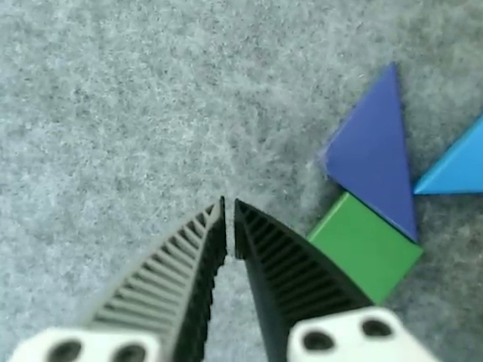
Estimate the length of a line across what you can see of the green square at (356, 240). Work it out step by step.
Physical span ≈ 3.5 cm
Edges: (326, 214), (401, 278)
Span in pixels = √((401 - 326)² + (278 - 214)²) = 99 px
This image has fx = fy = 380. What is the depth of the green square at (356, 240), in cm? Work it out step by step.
Distance = focal length × physical span / span in pixels = 380 × 3.5 / 99 = 13.4 cm
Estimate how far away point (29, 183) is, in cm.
16.1
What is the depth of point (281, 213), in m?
0.151
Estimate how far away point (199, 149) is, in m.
0.154
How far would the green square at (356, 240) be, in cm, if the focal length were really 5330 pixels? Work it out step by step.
Distance = focal length × physical span / span in pixels = 5330 × 3.5 / 99 = 188.4 cm
